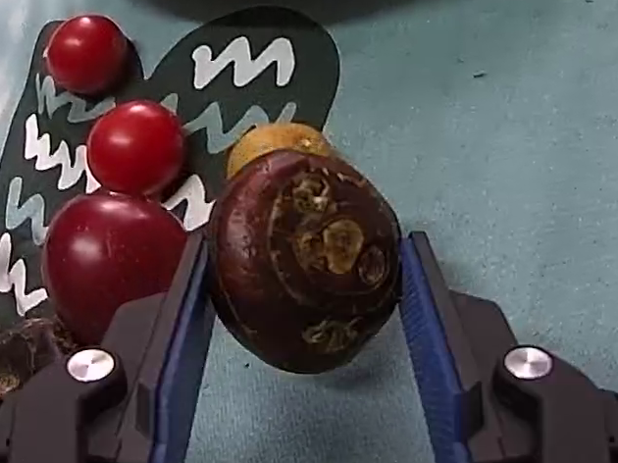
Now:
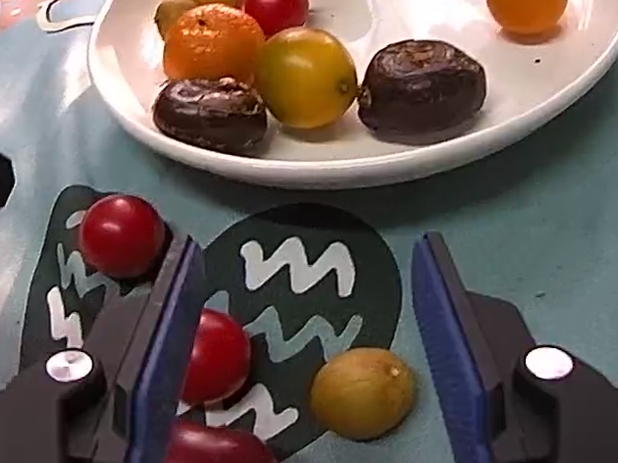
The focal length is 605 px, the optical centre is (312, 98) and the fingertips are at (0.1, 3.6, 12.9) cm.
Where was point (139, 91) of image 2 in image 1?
out of view
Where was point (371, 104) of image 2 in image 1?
out of view
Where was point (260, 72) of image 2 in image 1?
out of view
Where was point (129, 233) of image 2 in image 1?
[91, 48]
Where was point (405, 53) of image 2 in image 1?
out of view
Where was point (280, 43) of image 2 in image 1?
out of view
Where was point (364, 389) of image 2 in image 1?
[271, 153]
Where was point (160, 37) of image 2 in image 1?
out of view
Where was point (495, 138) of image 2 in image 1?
out of view
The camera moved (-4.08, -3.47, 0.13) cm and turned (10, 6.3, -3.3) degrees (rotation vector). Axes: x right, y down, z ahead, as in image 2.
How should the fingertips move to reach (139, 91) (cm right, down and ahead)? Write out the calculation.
In image 1: out of view, so can't triangulate
Depth ≈ 26.0 cm
Right of the camera ≈ -7.6 cm
Down from the camera ≈ -0.3 cm
Offset = (right, down, depth) - fingertips = (-7.6, -0.3, 26.0) - (0.1, 3.6, 12.9) = (-7.7, -3.9, 13.1) cm
Between the fingers? no
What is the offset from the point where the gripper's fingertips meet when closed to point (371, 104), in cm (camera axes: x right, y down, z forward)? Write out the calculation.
In image 1: out of view, so can't triangulate
Depth ≈ 21.7 cm
Right of the camera = (x - centre x) × depth / focal length = (371 - 312) × 21.7 / 605 = 2.1 cm
Down from the camera = (y - centre y) × depth / focal length = (104 - 98) × 21.7 / 605 = 0.2 cm
Offset = (right, down, depth) - fingertips = (2.1, 0.2, 21.7) - (0.1, 3.6, 12.9) = (2.0, -3.4, 8.8) cm
Between the fingers? no
